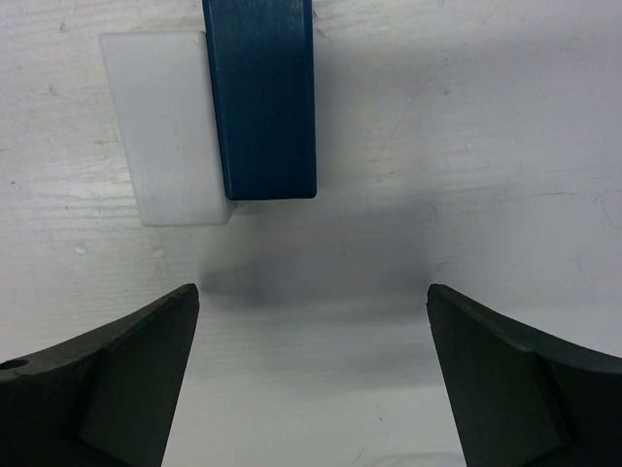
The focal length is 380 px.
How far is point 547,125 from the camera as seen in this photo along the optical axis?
0.125 metres

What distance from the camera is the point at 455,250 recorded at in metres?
0.145

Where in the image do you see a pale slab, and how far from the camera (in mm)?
(164, 126), 115 mm

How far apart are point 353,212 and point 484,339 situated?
0.203 feet

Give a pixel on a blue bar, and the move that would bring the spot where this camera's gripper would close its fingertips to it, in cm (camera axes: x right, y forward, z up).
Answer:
(264, 97), offset (-1.4, -3.9, 5.9)

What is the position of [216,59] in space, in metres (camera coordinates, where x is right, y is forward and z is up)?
(-0.029, 0.106, 0.050)

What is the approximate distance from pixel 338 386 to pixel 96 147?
139 mm

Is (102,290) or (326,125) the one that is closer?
(326,125)

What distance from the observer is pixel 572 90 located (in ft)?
0.395

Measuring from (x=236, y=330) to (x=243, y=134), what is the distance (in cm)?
8.6

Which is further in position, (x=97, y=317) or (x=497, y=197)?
(x=97, y=317)

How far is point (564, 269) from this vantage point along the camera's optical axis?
148mm

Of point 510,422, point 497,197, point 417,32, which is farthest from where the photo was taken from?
point 497,197

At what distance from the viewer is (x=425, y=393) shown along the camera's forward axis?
0.178 meters

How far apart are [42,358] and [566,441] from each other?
0.104 m

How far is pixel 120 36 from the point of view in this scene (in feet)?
0.343

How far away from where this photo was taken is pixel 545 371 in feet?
0.242

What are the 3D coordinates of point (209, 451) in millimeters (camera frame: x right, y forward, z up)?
(-57, 198, -111)

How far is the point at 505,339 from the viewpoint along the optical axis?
0.295 feet
